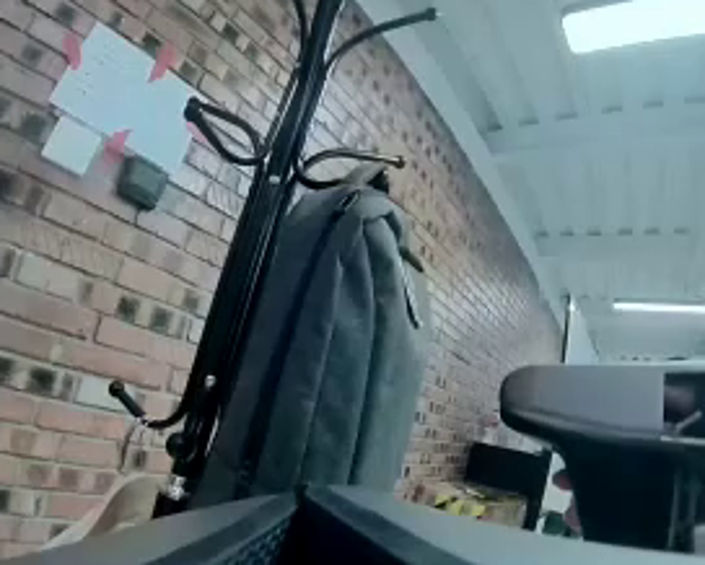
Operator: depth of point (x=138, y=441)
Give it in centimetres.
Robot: around 71 centimeters
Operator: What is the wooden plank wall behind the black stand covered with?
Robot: The wall is brick, not wooden planks, and it has pale papers stuck on it.
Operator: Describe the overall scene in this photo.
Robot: The view is tilted and looks up at an indoor space with a patterned brick wall and a pale ceiling with bright lights. A black stand with curved hooks holds a grey backpack, and papers are taped to the wall. Dark gripper parts run along the bottom edge, and a dark rounded object is on the right.
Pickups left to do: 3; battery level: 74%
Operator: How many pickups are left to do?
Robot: There are 3 pickups left to do.
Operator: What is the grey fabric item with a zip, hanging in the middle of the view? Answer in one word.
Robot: Backpack
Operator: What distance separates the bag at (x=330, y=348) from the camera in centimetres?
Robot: around 27 centimeters
